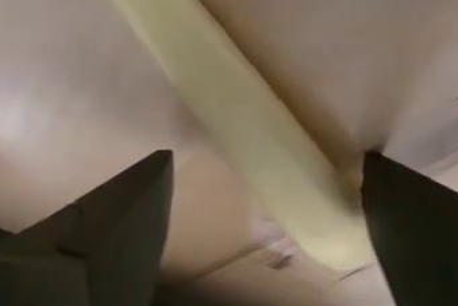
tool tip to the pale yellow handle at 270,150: 0.02 m
